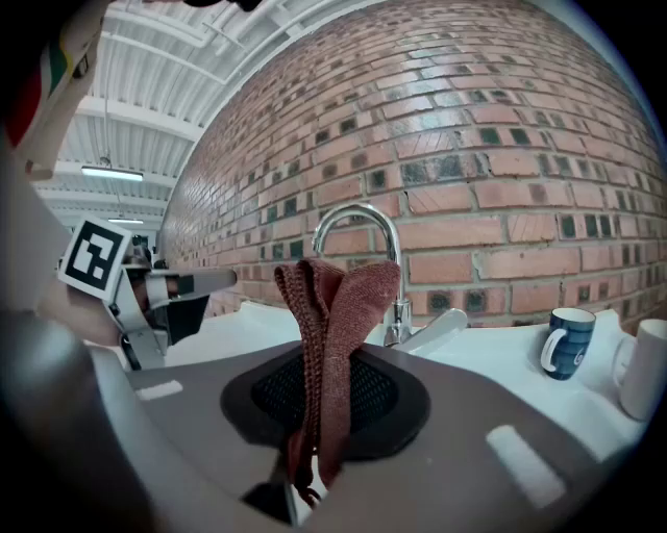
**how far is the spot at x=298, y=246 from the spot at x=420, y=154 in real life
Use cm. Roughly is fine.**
35 centimetres

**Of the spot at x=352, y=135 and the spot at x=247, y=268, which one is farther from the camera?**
The spot at x=247, y=268

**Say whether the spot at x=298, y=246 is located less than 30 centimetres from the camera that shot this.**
No

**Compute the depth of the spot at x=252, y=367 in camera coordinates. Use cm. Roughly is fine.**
6 centimetres

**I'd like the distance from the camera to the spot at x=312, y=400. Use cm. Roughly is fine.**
7 centimetres

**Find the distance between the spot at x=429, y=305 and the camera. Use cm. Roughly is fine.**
25 centimetres

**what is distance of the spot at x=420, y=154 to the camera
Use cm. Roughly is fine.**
25 centimetres

